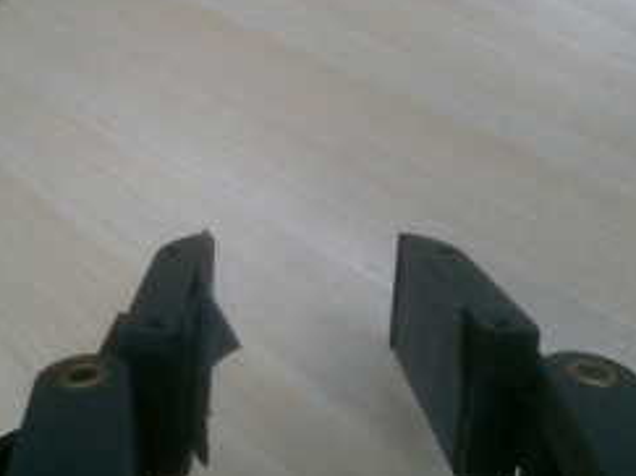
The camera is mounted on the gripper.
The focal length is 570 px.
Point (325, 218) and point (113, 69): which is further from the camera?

Point (113, 69) is the more distant one.

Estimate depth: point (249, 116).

Roughly 15.9 centimeters.

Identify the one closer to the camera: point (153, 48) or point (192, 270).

The closer one is point (192, 270).

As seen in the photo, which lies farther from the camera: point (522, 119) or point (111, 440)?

Point (522, 119) is the more distant one.

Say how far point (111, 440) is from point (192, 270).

3.5 centimeters or so.

